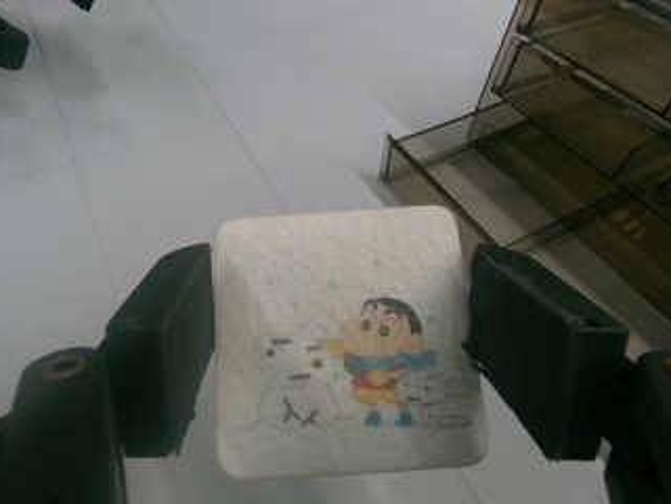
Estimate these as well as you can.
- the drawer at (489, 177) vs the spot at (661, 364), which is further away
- The drawer at (489, 177)
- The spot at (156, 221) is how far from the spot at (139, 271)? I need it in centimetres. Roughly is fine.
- 3 centimetres
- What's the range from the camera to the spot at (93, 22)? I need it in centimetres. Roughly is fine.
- 33 centimetres
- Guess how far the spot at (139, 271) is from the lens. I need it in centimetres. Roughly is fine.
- 21 centimetres
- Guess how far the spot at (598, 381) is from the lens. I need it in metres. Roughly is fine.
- 0.07 metres
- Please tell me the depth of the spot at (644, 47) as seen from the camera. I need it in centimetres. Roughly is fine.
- 18 centimetres
